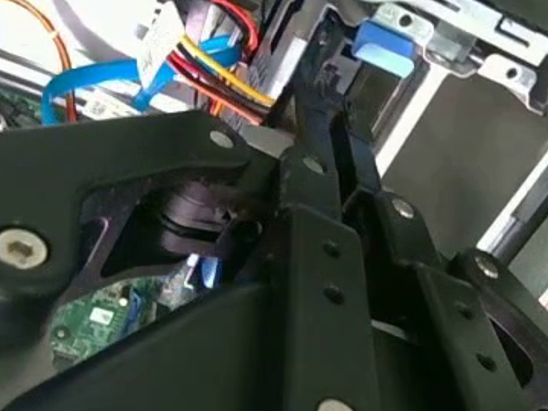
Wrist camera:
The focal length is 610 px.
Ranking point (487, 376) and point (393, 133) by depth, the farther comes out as point (393, 133).
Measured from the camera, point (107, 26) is 12.1 inches away.
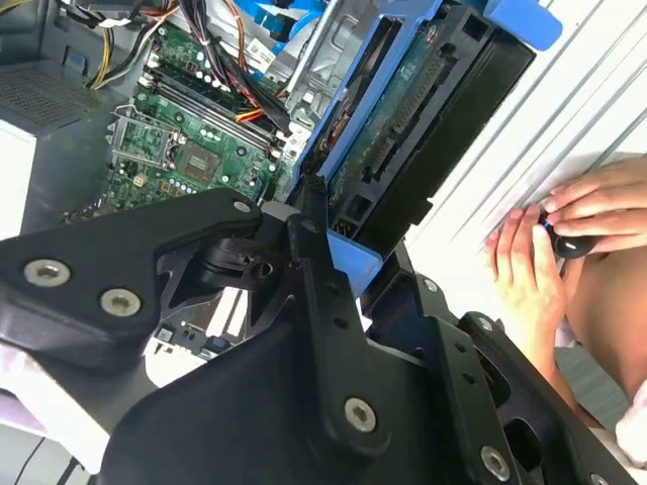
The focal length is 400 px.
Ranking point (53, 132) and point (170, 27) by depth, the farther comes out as point (170, 27).
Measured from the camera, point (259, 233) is 4.6 inches away.
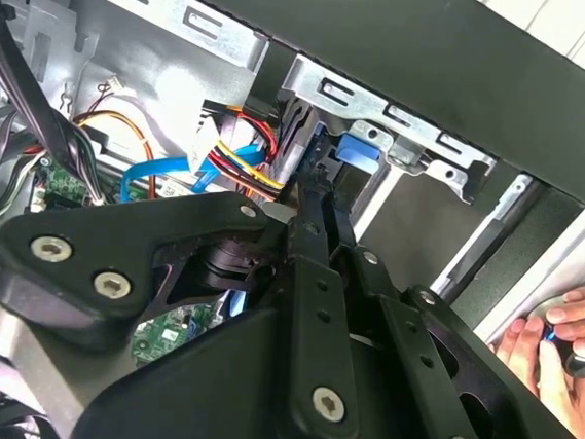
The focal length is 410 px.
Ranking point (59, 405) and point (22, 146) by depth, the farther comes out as point (22, 146).
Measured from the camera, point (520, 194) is 6.1 inches away.
